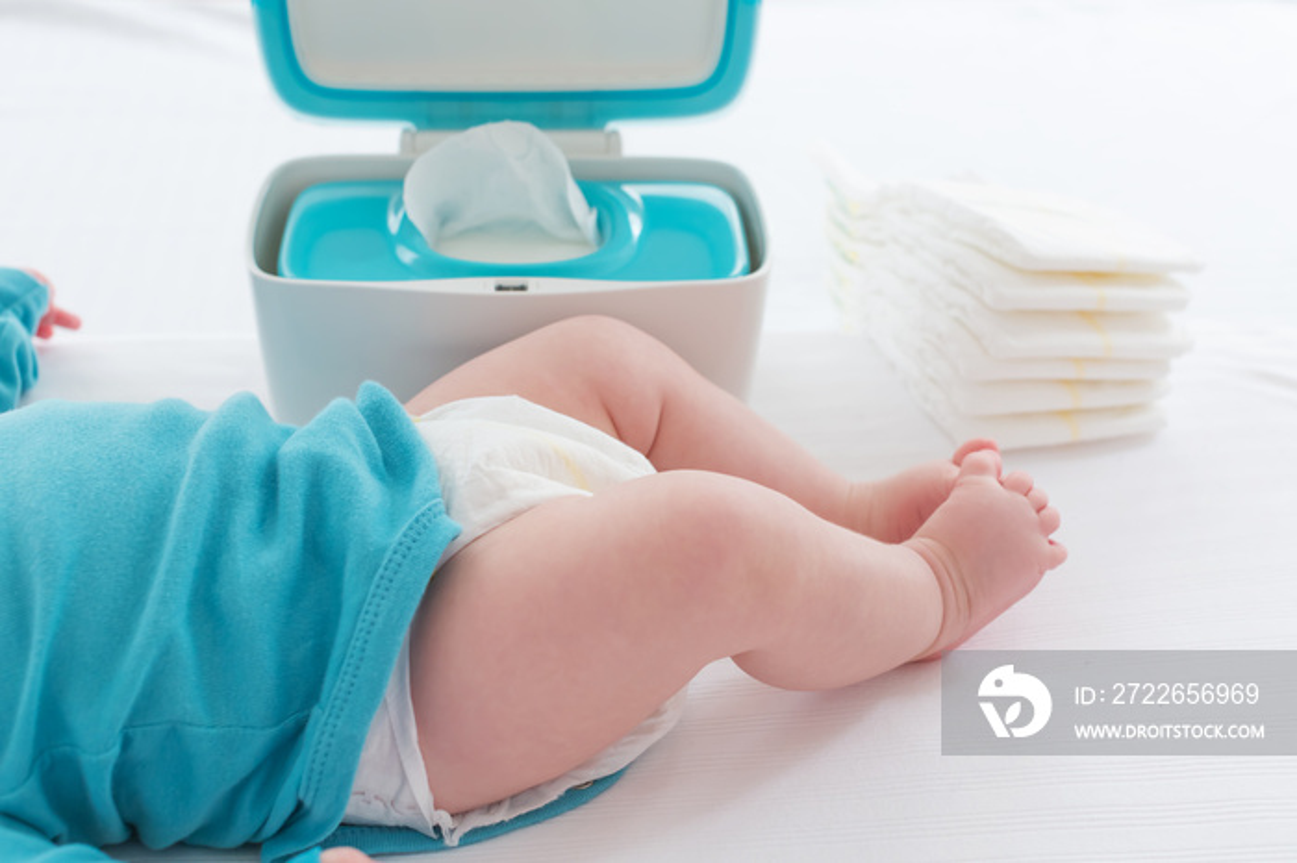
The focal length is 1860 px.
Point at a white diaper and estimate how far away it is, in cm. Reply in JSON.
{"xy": [484, 500], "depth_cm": 71.1}
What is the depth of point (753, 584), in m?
0.69
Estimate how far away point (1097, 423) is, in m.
0.94
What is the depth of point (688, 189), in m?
0.97
